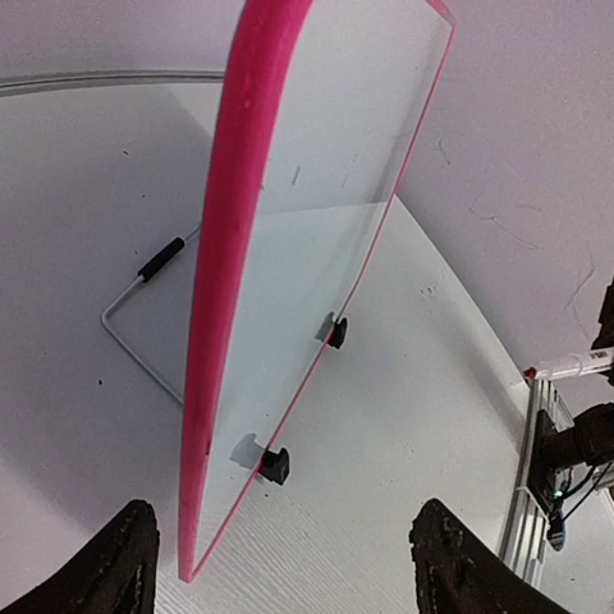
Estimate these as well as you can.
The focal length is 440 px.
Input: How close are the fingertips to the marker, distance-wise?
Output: About 5.9 inches from the marker.
